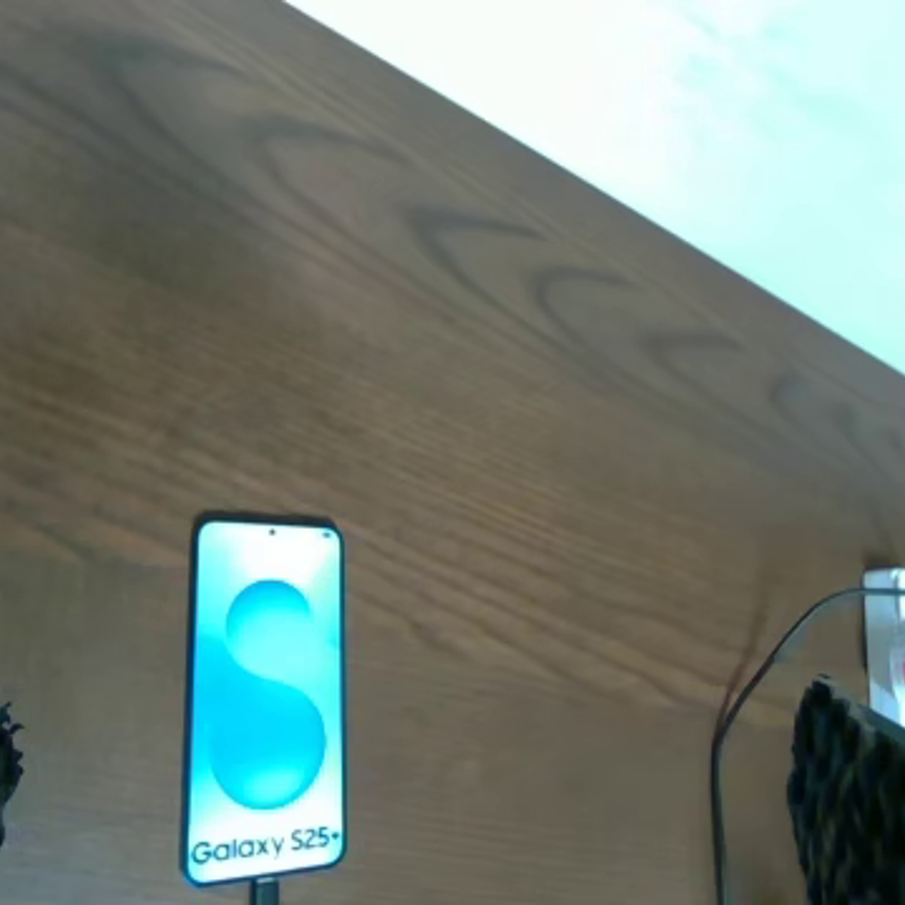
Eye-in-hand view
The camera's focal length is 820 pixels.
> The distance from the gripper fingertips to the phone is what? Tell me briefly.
From the fingertips, the distance to the phone comes to 29.8 centimeters.
